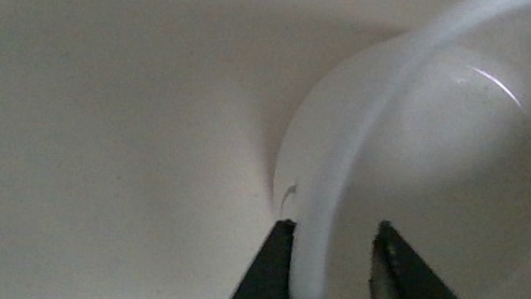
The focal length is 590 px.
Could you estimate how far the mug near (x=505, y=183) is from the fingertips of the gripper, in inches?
The mug near (x=505, y=183) is 3.4 inches away.

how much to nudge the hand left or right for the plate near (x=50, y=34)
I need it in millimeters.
Looks like 67 millimeters to the left.

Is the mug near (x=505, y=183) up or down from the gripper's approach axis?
It's down.

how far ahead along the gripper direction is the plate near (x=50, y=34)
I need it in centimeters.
That'd be 6.9 centimeters.

